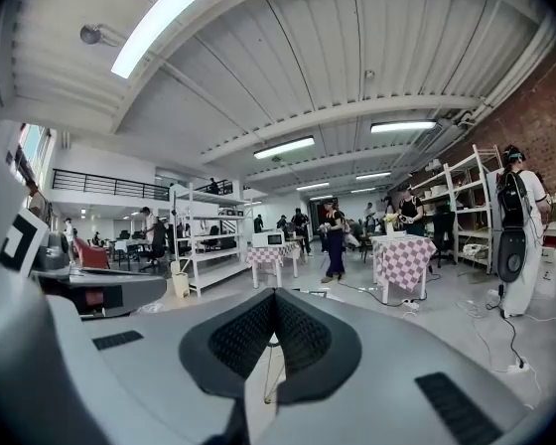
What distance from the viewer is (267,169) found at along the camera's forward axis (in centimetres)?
454.1

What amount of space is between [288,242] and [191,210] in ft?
6.114

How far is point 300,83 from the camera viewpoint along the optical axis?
60.57 inches

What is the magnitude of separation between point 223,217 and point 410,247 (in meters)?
3.240

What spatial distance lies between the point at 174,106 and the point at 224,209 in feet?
7.663

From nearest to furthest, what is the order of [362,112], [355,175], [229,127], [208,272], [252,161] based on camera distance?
[362,112] < [229,127] < [208,272] < [252,161] < [355,175]

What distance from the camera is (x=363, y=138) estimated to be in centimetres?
292.7

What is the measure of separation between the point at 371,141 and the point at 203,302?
483.2 cm

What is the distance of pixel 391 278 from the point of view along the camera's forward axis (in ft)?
4.807

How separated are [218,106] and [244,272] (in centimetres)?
349.7

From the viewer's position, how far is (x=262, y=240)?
8.322ft

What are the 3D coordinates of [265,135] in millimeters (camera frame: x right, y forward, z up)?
(-218, 2398, 1523)

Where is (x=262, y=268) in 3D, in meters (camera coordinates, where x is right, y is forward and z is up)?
(-0.409, 3.896, -1.233)

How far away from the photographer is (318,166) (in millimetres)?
4017

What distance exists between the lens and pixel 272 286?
2663 millimetres

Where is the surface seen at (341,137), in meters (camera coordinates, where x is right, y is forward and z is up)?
(1.407, 2.927, 1.889)

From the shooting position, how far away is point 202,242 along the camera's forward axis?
18.491 ft

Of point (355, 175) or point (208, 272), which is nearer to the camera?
point (208, 272)

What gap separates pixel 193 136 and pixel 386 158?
526.6cm

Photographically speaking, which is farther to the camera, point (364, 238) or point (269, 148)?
point (364, 238)

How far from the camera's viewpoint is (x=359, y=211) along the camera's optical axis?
538.3cm

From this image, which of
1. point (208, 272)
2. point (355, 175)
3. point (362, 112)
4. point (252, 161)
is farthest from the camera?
point (355, 175)

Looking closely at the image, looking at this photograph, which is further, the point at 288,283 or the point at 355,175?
the point at 355,175
